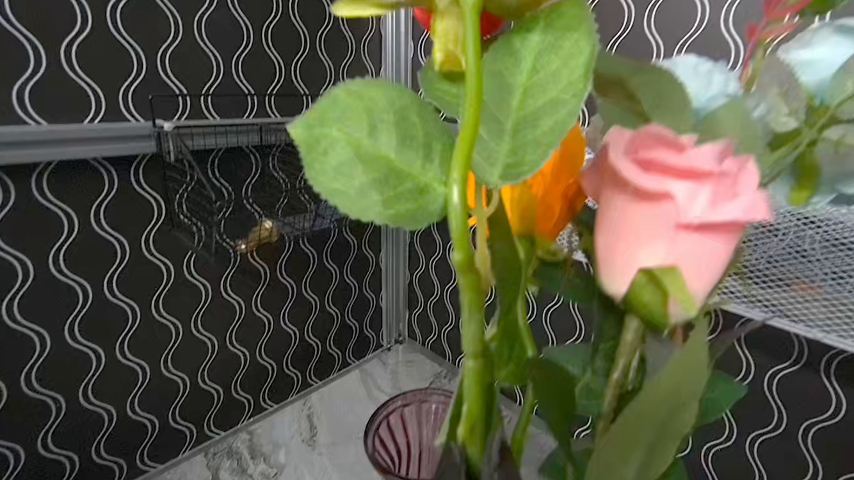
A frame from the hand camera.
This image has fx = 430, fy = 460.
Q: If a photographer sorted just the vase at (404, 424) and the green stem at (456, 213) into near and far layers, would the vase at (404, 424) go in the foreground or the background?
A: the background
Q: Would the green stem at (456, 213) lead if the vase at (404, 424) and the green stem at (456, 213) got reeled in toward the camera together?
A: yes
